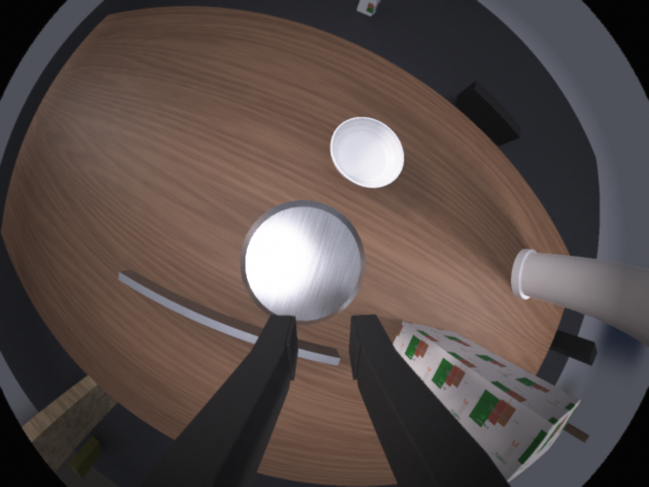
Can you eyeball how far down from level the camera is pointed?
82°.
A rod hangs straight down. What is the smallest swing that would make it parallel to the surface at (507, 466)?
0°.
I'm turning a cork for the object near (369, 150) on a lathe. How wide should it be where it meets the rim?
7.8 cm.
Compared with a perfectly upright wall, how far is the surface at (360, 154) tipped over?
90°.
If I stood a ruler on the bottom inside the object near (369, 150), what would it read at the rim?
1.9 cm.
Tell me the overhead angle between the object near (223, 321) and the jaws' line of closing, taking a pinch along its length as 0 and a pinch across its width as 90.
20°.
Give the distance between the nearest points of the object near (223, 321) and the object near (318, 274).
6.1 cm.
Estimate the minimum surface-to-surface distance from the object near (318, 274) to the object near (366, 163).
5.3 cm.
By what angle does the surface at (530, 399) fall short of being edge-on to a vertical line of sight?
0°.
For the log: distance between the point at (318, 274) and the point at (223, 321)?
15.1 cm.
